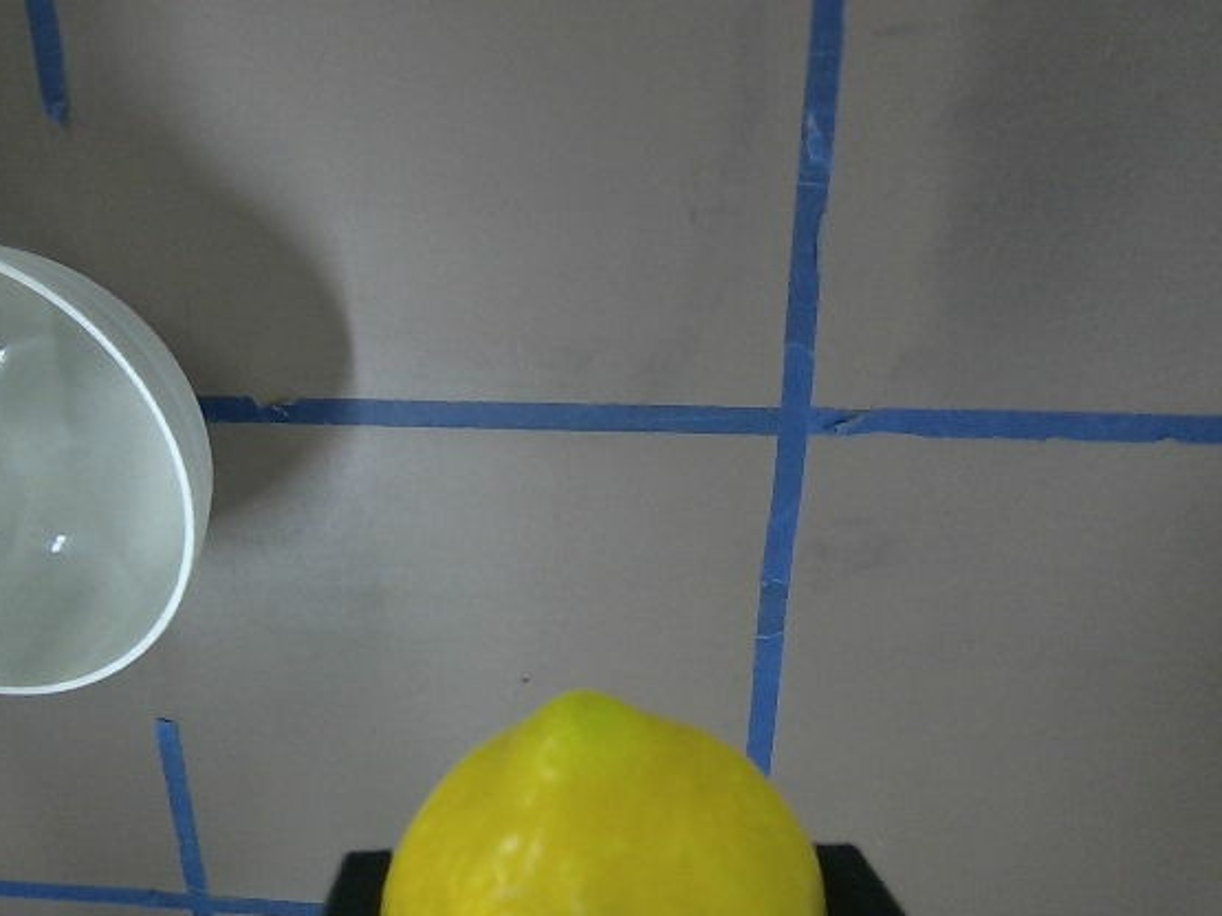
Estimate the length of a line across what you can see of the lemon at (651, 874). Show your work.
Physical size ~ 5.5 cm
Edges: (390, 874), (817, 874)
Apparent size = 817 - 390 = 427 px
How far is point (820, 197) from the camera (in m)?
0.318
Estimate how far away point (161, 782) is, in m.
0.445
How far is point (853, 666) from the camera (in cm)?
38.5
